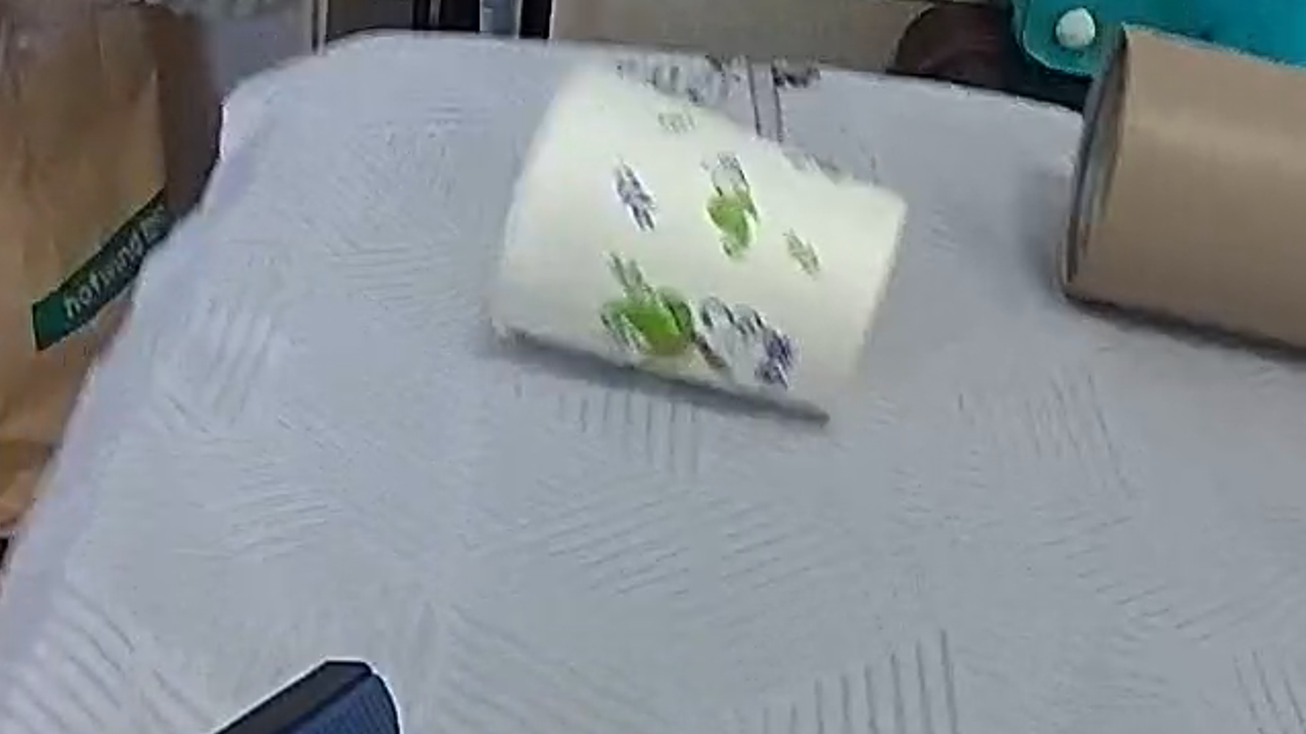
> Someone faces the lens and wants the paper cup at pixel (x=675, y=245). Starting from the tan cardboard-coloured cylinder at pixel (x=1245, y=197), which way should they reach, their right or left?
Right.
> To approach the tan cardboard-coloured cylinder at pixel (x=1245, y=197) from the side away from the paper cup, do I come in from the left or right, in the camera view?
Right.
